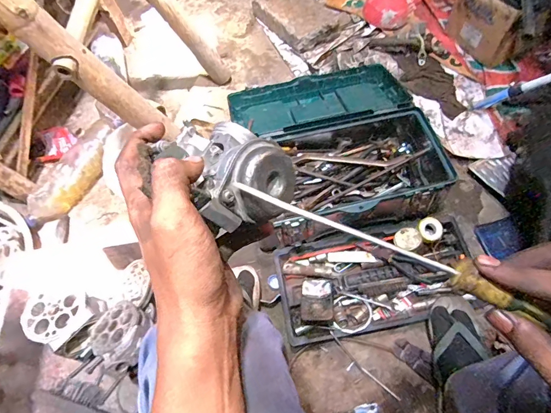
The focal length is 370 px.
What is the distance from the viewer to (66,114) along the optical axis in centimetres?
108.8

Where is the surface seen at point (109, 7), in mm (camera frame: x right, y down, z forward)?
(-474, -574, 1092)

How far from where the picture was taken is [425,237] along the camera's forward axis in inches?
31.54

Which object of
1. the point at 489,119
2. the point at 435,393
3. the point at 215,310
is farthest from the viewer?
the point at 489,119

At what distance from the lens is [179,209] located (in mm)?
204

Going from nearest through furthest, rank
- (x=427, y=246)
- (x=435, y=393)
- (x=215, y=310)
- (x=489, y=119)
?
(x=215, y=310) < (x=435, y=393) < (x=427, y=246) < (x=489, y=119)

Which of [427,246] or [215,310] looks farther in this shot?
[427,246]

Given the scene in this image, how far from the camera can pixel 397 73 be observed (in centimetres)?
107.2

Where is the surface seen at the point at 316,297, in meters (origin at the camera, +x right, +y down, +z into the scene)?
(0.086, 0.189, 0.762)

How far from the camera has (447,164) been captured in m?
0.78

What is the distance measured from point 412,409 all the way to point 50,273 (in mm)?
807

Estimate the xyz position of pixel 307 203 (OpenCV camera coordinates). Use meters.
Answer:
(0.076, -0.007, 0.854)

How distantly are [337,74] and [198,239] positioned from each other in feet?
3.10

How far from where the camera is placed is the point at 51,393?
739mm

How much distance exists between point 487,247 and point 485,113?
39.5cm

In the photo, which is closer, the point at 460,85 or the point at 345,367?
the point at 345,367

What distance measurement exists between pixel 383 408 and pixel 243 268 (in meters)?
0.40

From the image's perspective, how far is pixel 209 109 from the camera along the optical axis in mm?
1069

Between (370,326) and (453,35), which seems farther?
(453,35)

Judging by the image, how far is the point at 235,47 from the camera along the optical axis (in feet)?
3.90

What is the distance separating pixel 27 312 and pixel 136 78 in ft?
2.38

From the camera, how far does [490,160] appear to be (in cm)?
91.7

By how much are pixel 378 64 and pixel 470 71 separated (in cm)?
28.8
